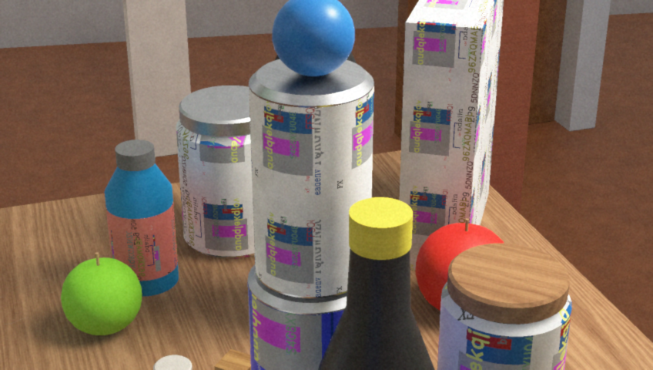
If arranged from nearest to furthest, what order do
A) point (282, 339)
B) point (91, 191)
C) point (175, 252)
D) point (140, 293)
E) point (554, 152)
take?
point (282, 339) → point (140, 293) → point (175, 252) → point (91, 191) → point (554, 152)

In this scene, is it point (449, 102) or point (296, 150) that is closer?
point (296, 150)

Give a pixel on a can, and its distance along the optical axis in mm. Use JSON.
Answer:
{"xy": [308, 174], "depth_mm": 549}

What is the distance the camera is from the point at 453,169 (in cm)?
84.0

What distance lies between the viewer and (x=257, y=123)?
1.811 feet

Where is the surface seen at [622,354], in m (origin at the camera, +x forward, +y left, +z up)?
(0.787, -0.219, -0.125)

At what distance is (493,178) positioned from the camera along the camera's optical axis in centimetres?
216.5

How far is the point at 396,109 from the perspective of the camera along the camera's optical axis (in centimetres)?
328.6

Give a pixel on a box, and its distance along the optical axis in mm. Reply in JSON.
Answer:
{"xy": [448, 112], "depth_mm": 820}

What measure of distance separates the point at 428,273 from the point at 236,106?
0.697 ft

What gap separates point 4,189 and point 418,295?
236.2 cm

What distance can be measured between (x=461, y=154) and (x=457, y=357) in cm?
22.1

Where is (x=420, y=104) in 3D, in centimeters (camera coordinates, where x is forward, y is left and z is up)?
(82.3, -7.3, 6.2)

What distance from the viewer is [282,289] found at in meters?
0.585

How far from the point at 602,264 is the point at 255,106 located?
2.225 meters

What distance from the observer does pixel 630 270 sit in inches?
102.83

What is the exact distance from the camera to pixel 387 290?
502 mm

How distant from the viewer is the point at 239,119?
2.795 feet

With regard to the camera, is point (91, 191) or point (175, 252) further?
point (91, 191)
